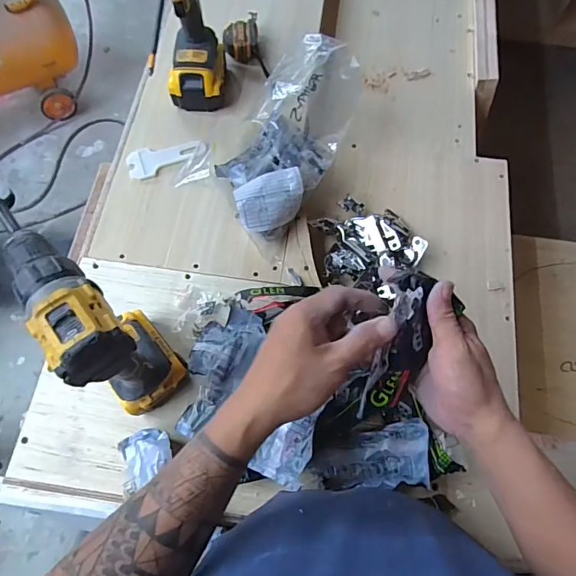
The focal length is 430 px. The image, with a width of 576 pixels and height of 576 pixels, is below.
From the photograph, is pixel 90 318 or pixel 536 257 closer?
pixel 90 318

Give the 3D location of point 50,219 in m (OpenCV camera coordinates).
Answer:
(-0.903, -0.259, 1.641)

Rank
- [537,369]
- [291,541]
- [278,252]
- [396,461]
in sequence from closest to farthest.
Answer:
[291,541]
[396,461]
[278,252]
[537,369]

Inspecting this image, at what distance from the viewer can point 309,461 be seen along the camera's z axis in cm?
47.6

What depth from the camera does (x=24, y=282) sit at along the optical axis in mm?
348

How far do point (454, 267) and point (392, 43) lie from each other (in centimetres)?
47.5

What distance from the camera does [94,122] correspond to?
1.84 m

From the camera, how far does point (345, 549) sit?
0.31 metres

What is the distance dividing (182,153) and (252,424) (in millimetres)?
487

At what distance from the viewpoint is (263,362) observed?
0.35m

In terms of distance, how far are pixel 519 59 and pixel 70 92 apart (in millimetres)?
1714

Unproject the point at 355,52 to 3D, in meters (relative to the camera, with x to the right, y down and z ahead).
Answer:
(0.129, -0.451, 0.827)

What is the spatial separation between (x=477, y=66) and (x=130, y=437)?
33.18 inches

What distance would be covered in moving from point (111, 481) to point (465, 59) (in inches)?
35.56

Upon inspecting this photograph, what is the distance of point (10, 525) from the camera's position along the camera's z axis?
49.80 inches

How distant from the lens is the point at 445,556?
30.6 centimetres

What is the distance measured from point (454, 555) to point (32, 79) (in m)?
1.87

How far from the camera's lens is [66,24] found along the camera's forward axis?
160.9 centimetres

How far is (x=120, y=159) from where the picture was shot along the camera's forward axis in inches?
26.80

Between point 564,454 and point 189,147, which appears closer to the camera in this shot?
point 564,454

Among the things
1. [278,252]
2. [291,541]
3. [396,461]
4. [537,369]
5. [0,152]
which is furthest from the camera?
[0,152]

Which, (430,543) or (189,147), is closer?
(430,543)

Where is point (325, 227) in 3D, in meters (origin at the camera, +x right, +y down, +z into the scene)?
(0.058, -0.093, 0.664)
